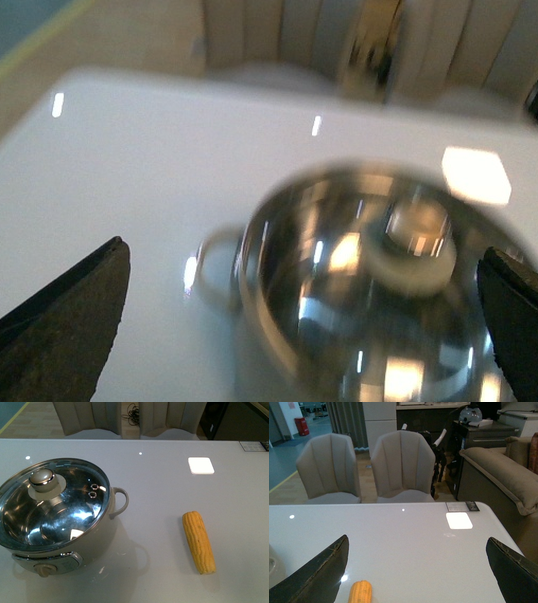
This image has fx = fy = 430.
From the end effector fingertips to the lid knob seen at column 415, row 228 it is 8.4 in.
